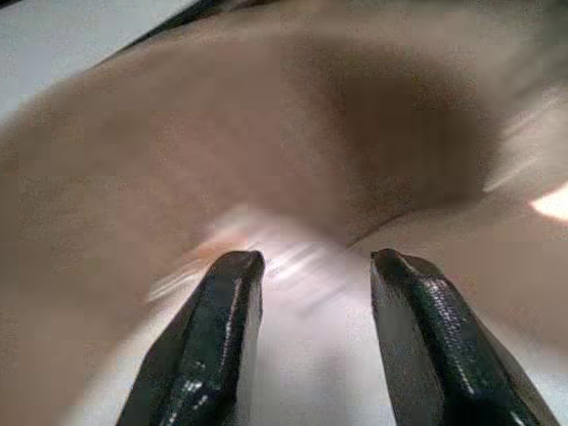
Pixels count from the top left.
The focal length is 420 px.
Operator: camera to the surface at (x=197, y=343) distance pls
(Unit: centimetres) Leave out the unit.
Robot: 6.4
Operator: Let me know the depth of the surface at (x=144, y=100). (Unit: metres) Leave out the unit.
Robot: 0.423
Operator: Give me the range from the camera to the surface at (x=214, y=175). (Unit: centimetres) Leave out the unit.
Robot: 45.0
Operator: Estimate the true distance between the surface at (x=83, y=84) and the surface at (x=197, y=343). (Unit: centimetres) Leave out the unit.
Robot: 41.8
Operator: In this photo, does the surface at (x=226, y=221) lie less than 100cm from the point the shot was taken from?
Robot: yes
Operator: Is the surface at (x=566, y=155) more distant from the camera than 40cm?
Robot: yes
